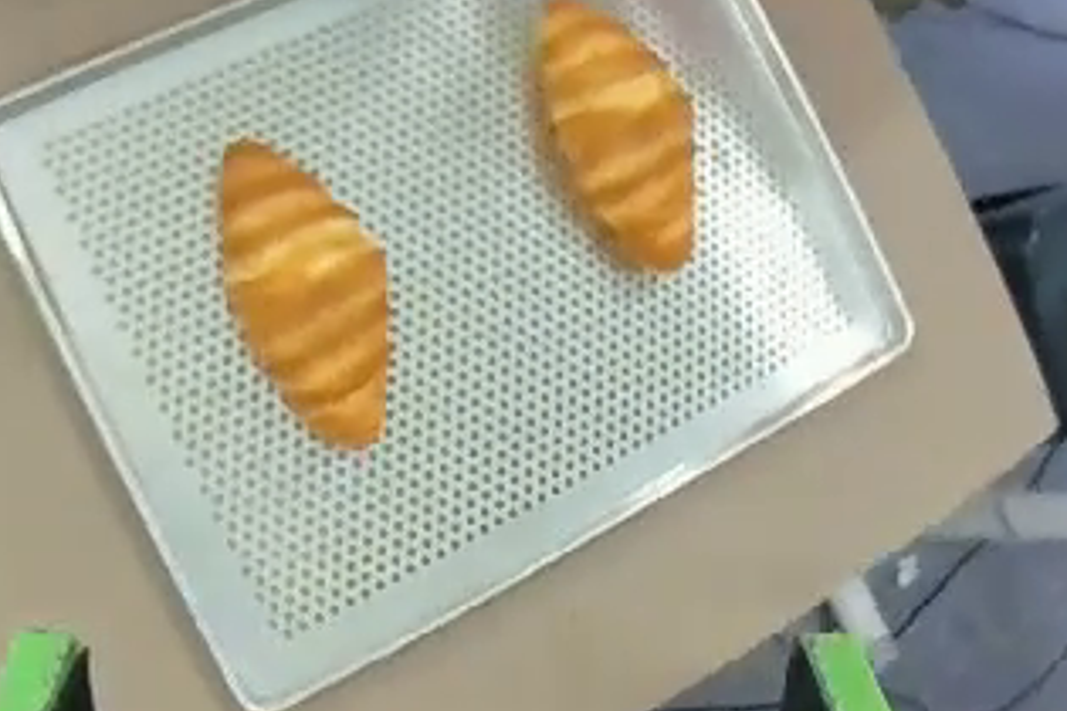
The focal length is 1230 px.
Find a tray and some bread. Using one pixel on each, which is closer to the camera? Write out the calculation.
Tray: at (563, 384), depth ≈ 59.7 cm
Bread: at (299, 262), depth ≈ 52.6 cm
Comparison: 52.6 < 59.7
Closer: bread
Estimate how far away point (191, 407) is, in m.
0.551
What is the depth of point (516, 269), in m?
0.598
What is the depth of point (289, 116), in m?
0.579
